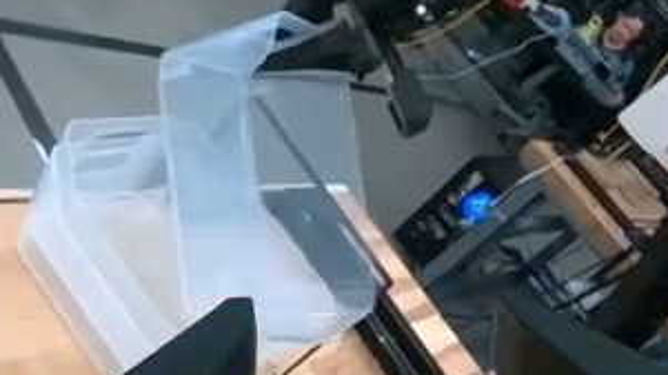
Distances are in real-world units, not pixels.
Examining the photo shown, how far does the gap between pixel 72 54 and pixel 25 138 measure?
0.53m

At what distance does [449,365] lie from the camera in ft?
2.88

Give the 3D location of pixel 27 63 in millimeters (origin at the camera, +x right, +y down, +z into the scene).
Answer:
(-934, -378, 2157)

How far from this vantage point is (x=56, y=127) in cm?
203.7

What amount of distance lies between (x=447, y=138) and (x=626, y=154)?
6.132ft

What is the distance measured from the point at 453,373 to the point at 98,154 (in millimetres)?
537

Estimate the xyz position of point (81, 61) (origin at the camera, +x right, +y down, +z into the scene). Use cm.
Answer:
(-84.2, -41.9, 236.0)

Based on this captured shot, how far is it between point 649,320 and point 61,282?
1.596 feet

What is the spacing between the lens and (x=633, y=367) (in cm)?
7.9

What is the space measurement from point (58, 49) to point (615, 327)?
2.11m

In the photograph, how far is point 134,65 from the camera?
256.5 cm

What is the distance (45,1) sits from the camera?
246.9 centimetres

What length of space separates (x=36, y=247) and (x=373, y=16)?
28.2 cm

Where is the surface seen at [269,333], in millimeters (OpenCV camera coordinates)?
(-46, 103, 504)

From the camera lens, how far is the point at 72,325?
1.615 ft

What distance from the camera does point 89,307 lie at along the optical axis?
49.1 centimetres

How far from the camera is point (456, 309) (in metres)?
2.66

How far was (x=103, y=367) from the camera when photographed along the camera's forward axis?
485 millimetres
